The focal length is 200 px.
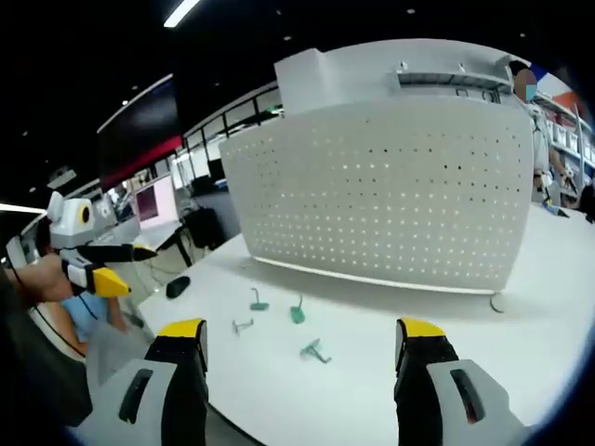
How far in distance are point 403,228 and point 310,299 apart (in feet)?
0.79

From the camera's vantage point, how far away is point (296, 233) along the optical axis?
1.555 ft

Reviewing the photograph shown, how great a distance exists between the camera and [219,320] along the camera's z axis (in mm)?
385

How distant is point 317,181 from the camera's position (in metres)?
0.38

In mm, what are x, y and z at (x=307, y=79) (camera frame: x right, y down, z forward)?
(85, -2119, 2171)

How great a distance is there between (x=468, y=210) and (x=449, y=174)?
72 millimetres

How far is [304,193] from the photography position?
1.347 ft

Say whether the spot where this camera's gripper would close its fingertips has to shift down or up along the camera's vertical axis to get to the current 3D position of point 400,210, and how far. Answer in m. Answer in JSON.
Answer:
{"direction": "up", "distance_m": 0.091}

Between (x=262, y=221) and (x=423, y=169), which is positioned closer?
(x=423, y=169)

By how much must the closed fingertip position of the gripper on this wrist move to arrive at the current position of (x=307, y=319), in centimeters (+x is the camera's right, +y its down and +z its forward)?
(0.1, 12.0, 23.2)

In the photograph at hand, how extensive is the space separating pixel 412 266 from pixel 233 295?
1.381 ft

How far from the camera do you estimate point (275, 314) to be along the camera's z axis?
1.260 feet

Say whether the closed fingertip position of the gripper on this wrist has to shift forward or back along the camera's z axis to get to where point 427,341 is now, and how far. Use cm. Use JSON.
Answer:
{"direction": "back", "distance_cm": 6.0}

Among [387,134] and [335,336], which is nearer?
[387,134]

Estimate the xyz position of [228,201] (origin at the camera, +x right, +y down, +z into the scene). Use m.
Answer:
(-0.909, -0.363, 2.326)

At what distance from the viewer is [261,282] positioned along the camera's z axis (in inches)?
19.60

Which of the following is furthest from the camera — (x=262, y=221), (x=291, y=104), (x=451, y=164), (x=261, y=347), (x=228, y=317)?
(x=291, y=104)

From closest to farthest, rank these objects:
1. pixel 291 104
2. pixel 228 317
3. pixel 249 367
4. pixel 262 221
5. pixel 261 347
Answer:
pixel 249 367
pixel 261 347
pixel 228 317
pixel 262 221
pixel 291 104

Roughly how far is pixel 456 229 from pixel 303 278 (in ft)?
1.20

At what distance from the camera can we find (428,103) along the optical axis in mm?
210

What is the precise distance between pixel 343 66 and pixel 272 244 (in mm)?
2890

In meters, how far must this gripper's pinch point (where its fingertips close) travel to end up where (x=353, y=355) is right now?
0.21

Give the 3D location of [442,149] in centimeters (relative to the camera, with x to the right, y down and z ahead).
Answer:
(22.2, -12.8, 23.2)

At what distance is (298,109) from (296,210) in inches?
103.65

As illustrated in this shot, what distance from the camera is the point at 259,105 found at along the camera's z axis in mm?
3437

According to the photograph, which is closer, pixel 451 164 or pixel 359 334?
pixel 451 164

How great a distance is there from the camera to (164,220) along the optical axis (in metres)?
0.76
